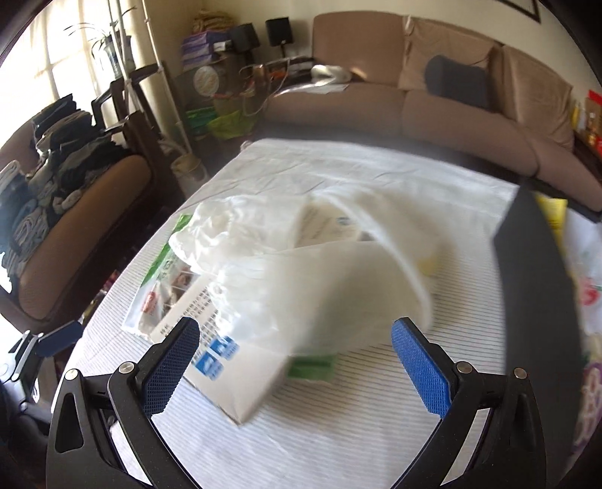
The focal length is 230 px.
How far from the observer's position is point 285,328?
17.2cm

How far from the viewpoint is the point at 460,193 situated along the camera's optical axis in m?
0.315

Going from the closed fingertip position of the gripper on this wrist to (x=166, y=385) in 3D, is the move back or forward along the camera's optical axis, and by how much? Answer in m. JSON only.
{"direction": "back", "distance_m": 0.059}

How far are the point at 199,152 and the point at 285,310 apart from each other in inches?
50.46

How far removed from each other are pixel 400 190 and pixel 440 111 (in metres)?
0.681

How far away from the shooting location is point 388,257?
0.745 feet

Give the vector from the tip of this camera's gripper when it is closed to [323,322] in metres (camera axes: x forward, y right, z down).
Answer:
(0.059, 0.022, 0.025)

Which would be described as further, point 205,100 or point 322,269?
point 205,100

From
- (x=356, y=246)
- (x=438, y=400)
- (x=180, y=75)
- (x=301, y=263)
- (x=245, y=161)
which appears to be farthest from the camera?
(x=180, y=75)

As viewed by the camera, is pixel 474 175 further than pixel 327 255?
Yes

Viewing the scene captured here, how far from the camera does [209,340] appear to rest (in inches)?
7.31

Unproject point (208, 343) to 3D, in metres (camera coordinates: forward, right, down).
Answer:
(0.184, -0.077, 0.084)

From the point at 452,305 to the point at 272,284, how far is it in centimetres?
19.4

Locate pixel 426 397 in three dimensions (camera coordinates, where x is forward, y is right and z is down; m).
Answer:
(0.065, 0.050, 0.057)

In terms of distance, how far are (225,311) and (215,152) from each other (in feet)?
4.437

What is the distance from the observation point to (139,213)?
698 millimetres

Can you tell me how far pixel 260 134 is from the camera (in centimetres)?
108.0

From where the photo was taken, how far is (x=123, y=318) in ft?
0.813

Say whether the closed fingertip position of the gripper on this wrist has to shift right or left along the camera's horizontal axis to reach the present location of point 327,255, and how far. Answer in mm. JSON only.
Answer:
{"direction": "right", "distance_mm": 29}

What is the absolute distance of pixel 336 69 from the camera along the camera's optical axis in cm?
91.8

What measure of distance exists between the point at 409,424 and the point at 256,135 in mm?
1276

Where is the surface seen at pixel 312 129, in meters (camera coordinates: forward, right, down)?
(0.876, 0.069, -0.498)

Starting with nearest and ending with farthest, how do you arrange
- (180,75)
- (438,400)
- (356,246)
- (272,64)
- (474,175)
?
(438,400), (356,246), (474,175), (272,64), (180,75)

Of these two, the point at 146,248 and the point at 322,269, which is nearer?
the point at 322,269

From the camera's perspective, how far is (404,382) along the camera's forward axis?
0.551 ft

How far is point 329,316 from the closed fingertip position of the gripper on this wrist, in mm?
71

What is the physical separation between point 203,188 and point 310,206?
0.258 m
